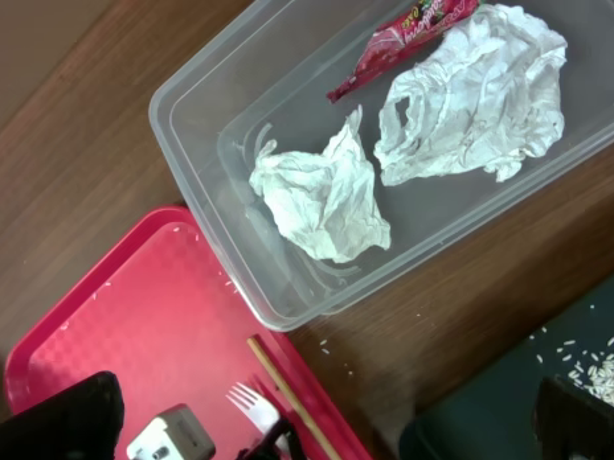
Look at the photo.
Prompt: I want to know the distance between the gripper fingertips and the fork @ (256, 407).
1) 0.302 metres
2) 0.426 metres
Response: 1) 0.302 metres

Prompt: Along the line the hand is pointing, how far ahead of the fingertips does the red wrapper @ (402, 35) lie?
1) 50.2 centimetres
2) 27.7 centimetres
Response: 2) 27.7 centimetres

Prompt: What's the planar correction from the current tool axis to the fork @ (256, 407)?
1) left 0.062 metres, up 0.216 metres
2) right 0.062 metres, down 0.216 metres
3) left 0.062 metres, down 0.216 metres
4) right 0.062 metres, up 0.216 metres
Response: 3) left 0.062 metres, down 0.216 metres

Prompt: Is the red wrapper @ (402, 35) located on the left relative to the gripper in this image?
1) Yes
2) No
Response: 2) No

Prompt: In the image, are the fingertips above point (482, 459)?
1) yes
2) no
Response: 1) yes

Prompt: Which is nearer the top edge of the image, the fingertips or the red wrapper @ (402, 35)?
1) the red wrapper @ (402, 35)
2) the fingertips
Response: 1) the red wrapper @ (402, 35)

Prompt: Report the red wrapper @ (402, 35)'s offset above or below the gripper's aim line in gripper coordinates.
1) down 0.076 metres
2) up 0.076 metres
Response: 2) up 0.076 metres

